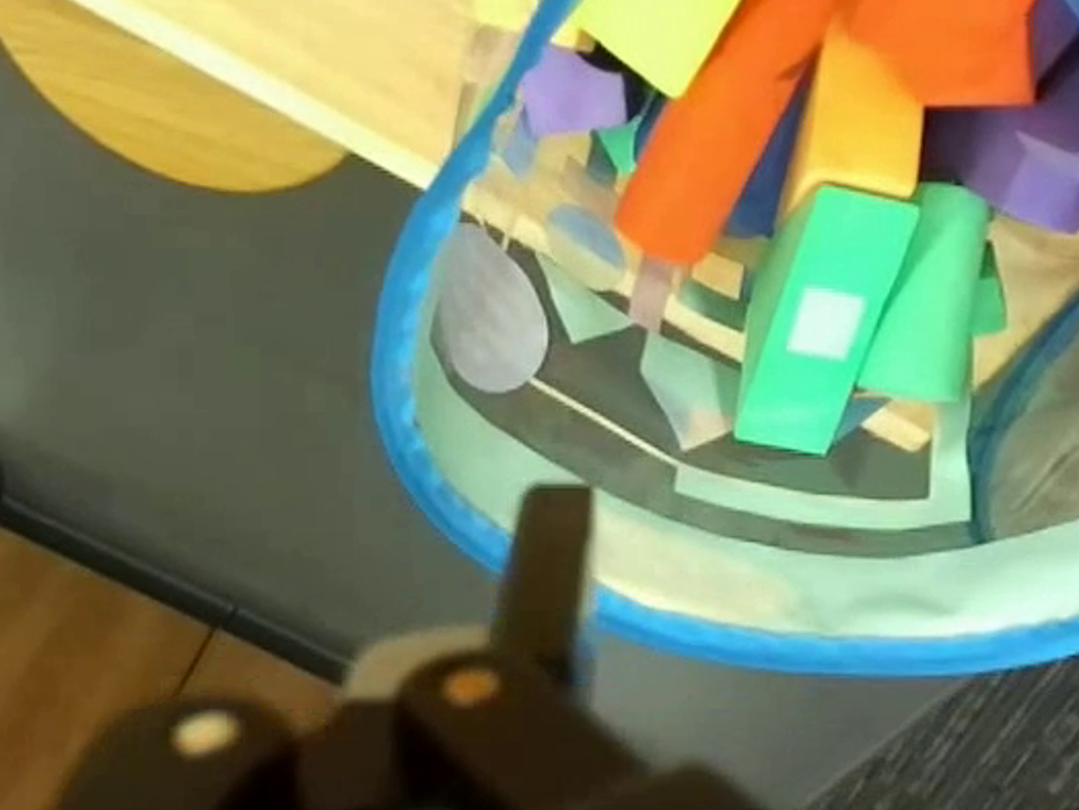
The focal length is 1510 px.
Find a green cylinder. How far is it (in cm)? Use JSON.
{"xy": [927, 291], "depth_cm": 54.4}
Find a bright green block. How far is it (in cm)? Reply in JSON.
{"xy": [826, 316], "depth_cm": 53.7}
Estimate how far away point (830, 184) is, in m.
0.509
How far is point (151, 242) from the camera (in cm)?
225.2
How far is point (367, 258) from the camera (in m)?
2.186
